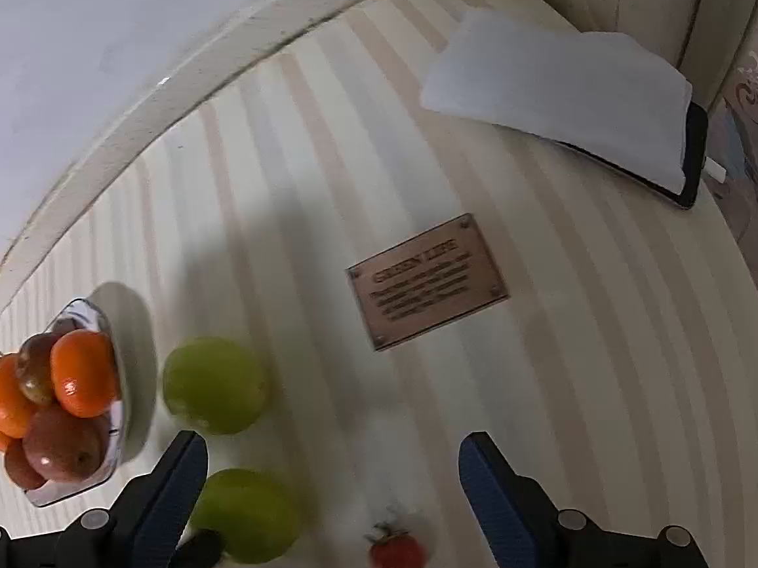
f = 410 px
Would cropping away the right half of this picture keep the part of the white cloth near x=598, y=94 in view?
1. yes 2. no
2
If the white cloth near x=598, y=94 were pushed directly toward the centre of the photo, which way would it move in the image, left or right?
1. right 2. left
2
